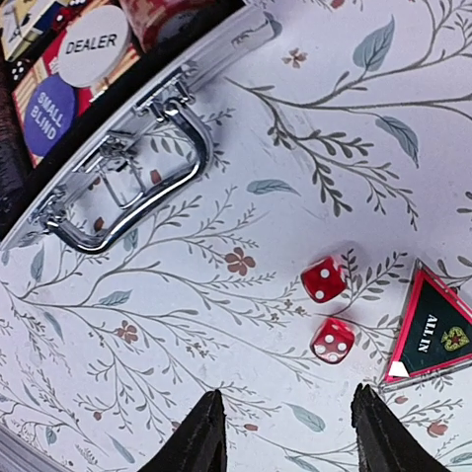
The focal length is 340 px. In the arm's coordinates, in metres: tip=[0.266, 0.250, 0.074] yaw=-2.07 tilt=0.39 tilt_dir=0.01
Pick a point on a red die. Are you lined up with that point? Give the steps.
Red die: at (323, 279)
Spot straight below the gripper: (311, 337)
Error right in the image ≈ 0.005 m
Error up in the image ≈ 0.027 m
Image right, in the arm's axes = (cos(yaw), sin(yaw)) = (cos(-2.07), sin(-2.07)) = (-0.479, -0.878)
Image up, in the arm's axes = (-sin(yaw), cos(yaw)) = (0.878, -0.479)
Move = error right × image right + error up × image up = 0.005 × (-0.479, -0.878) + 0.027 × (0.878, -0.479) = (0.021, -0.017) m
Target = tip + move = (0.266, 0.250) + (0.021, -0.017) = (0.287, 0.233) m
Length of the move = √(0.021² + (-0.017)²) = 0.027 m
Lined up (within 0.02 m)? 0.027 ≥ 0.02, so no
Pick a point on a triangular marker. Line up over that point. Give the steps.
Triangular marker: at (443, 338)
Spot straight below the gripper: (311, 337)
Error right in the image ≈ 0.062 m
Error up in the image ≈ -0.004 m
Image right, in the arm's axes = (cos(yaw), sin(yaw)) = (cos(-2.07), sin(-2.07)) = (-0.479, -0.878)
Image up, in the arm's axes = (-sin(yaw), cos(yaw)) = (0.878, -0.479)
Move = error right × image right + error up × image up = 0.062 × (-0.479, -0.878) + (-0.004) × (0.878, -0.479) = (-0.033, -0.053) m
Target = tip + move = (0.266, 0.250) + (-0.033, -0.053) = (0.233, 0.197) m
Length of the move = √((-0.033)² + (-0.053)²) = 0.062 m
Lined up before moving (within 0.02 m)? 0.062 ≥ 0.02, so no
